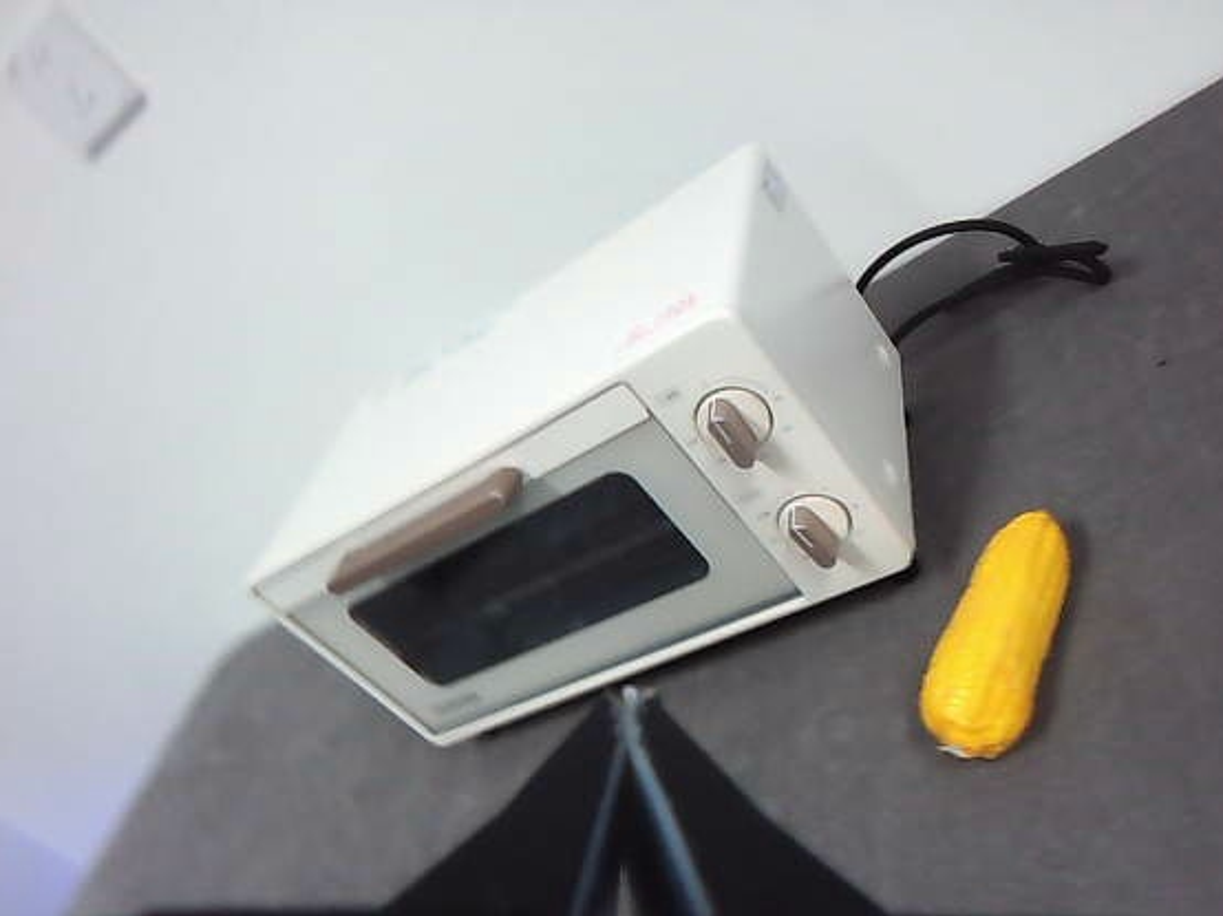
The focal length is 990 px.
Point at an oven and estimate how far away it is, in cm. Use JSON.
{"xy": [575, 484], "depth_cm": 51.5}
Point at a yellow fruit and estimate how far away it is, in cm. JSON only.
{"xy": [1001, 636], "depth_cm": 43.9}
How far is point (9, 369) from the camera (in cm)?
98.8
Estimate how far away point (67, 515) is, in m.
1.095
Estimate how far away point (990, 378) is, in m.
0.635
